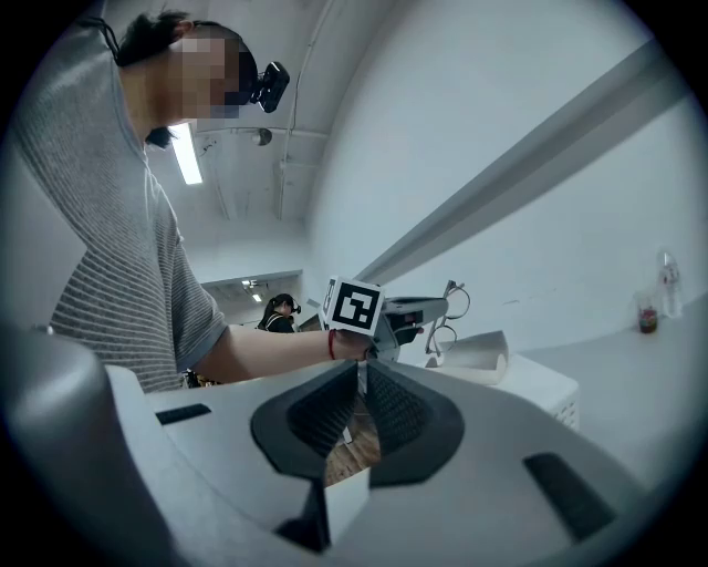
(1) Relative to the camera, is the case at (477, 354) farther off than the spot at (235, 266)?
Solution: no
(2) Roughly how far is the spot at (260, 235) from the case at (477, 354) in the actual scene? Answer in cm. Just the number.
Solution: 340.6
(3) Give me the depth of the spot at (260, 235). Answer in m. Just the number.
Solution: 2.825
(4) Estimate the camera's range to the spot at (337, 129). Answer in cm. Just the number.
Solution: 134.4
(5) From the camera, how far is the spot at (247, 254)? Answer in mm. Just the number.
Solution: 2681
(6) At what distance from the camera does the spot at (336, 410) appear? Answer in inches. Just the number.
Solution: 3.3
